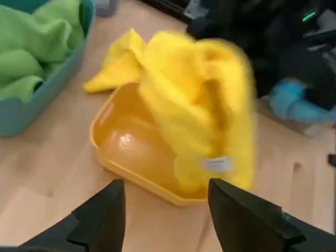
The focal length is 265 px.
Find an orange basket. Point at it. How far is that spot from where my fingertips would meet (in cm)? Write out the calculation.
Where the fingertips would meet: at (166, 195), depth ≈ 11.0 cm
Orange basket: at (132, 156), depth ≈ 45.3 cm
Ahead = object depth − fingertip depth = 45.3 − 11.0 = 34.3 cm
Right of the fingertips ≈ -2.7 cm
Down from the fingertips ≈ -0.8 cm
Distance = √(ahead² + right² + down²) = √(34.3² + (-2.7)² + (-0.8)²) = 34.4 cm
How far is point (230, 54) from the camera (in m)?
0.227
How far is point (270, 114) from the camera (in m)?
0.582
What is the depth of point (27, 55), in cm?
42.0
